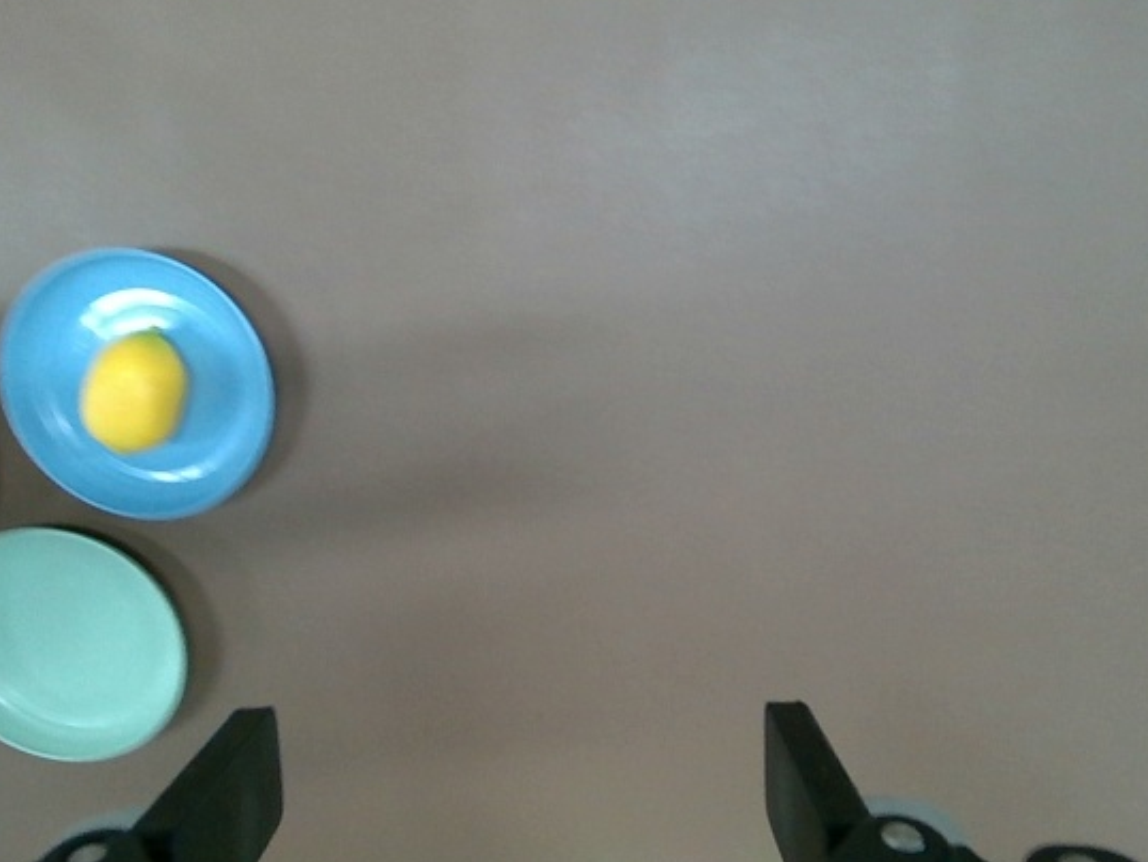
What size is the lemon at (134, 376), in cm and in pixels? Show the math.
Physical span: about 8.0 cm
Opposite edges: (134, 333), (134, 451)
Span in pixels = 451 - 333 = 118 px
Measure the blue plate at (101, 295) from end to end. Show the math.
Physical span: about 20.3 cm
Opposite edges: (34, 281), (237, 485)
Span in pixels = sqrt((237 - 34)^2 + (485 - 281)^2) = 288 px
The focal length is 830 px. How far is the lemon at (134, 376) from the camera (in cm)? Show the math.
Depth = focal length * physical span / span in pixels = 830 * 8.0 / 118 = 56.3 cm
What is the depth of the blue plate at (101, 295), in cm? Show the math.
Depth = focal length * physical span / span in pixels = 830 * 20.3 / 288 = 58.5 cm
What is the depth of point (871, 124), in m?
0.561
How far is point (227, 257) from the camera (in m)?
0.598
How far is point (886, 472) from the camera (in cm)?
60.8
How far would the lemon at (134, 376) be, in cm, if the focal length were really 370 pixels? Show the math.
Depth = focal length * physical span / span in pixels = 370 * 8.0 / 118 = 25.1 cm
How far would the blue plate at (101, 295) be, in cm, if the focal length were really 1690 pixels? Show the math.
Depth = focal length * physical span / span in pixels = 1690 * 20.3 / 288 = 119.1 cm
